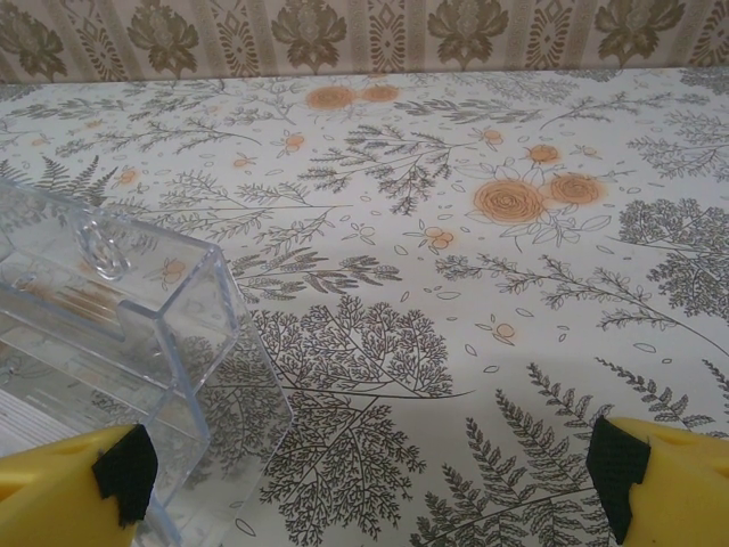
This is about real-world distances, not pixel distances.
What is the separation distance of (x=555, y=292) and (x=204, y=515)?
17.5 cm

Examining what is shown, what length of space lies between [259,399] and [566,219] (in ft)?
0.627

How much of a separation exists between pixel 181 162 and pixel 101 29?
223 millimetres

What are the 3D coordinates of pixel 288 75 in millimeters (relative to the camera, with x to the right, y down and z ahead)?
(-78, -194, 435)

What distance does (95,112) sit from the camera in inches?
14.72

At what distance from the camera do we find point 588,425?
17.0cm

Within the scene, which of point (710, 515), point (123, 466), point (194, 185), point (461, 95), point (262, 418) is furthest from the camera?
point (461, 95)

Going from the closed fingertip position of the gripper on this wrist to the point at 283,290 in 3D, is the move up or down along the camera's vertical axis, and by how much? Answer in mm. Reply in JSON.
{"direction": "up", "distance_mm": 27}

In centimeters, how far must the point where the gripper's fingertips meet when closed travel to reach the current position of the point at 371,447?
8.3

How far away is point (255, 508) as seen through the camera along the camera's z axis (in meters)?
0.159

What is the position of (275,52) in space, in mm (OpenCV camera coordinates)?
(-88, -209, 421)

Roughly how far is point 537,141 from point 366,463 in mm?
239

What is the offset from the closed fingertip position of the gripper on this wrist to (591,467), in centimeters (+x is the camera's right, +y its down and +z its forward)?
(4.7, 0.6, 0.1)

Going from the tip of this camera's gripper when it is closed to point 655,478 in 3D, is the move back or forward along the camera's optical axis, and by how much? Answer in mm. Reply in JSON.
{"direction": "back", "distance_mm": 19}

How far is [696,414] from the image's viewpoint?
0.170 metres

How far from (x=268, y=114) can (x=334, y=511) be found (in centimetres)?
29.3

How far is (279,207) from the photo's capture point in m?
0.271

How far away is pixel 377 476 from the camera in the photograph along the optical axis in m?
0.163

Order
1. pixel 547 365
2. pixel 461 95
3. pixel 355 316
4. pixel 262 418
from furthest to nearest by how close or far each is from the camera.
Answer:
pixel 461 95, pixel 355 316, pixel 547 365, pixel 262 418

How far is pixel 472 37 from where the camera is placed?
39.5cm

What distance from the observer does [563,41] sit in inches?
15.36

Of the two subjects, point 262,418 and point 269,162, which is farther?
point 269,162

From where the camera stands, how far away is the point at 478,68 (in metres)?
0.414

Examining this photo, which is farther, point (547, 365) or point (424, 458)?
point (547, 365)

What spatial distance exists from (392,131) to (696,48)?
11.47 inches

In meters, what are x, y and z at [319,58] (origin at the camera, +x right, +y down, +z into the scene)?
(-0.046, -0.204, 0.420)

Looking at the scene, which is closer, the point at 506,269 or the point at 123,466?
the point at 123,466
